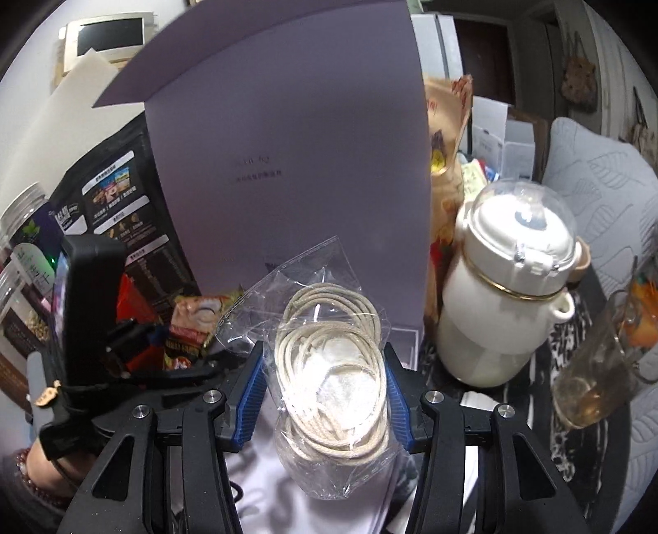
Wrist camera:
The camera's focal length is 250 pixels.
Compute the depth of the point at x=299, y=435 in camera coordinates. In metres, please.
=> 0.095 metres
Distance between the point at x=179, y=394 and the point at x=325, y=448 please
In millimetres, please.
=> 100 millimetres
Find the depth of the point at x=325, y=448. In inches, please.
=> 3.4 inches
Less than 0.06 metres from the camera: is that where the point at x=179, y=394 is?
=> no
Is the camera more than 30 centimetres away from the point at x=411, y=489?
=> no
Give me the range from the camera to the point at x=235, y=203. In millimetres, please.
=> 170 millimetres
